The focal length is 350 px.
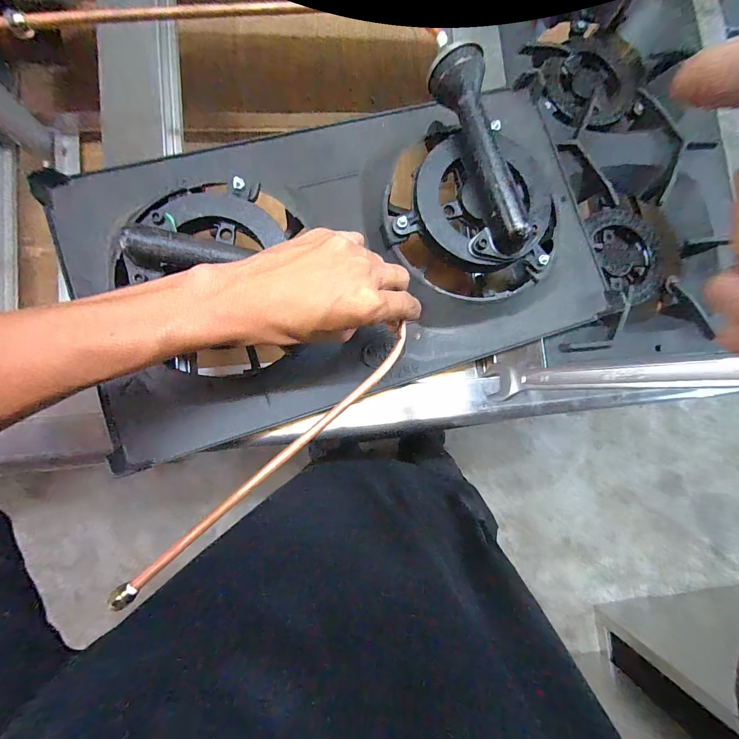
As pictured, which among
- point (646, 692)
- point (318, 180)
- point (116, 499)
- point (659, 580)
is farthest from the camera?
point (659, 580)

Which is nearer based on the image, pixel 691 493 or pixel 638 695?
pixel 638 695

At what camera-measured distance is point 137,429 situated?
1.064ft

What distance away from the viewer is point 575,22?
18.95 inches

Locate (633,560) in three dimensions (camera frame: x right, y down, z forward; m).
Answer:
(1.053, 0.762, 1.389)

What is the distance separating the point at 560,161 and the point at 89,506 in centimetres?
66.7

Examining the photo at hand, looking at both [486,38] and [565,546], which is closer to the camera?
[486,38]

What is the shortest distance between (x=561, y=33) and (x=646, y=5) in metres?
0.100

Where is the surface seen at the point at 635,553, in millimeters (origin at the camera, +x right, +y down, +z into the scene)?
(1048, 724, 1373)

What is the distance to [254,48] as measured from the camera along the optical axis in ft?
1.324

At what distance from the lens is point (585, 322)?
0.390m

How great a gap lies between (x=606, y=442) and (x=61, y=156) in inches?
70.21

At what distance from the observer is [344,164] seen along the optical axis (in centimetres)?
36.9

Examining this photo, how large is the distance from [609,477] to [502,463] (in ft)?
1.362

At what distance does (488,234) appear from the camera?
31.8cm

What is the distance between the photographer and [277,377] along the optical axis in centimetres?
34.6

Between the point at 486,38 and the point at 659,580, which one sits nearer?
the point at 486,38

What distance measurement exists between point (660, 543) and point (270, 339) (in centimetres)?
179.4

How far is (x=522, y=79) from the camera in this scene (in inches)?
15.76

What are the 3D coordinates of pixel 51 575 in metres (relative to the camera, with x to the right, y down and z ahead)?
(-0.328, 0.212, 0.359)

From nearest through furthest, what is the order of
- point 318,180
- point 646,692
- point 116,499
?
1. point 318,180
2. point 116,499
3. point 646,692

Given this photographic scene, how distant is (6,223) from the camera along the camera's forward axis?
54.7 cm

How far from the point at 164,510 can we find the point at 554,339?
1.758 feet
